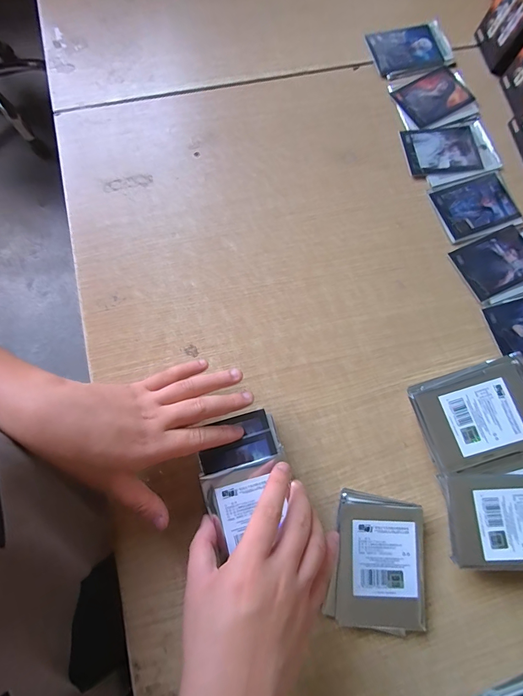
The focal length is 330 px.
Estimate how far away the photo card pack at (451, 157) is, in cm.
43.5
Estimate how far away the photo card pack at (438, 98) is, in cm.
45.2
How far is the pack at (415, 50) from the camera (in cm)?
47.1
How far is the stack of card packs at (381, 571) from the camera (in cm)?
31.7
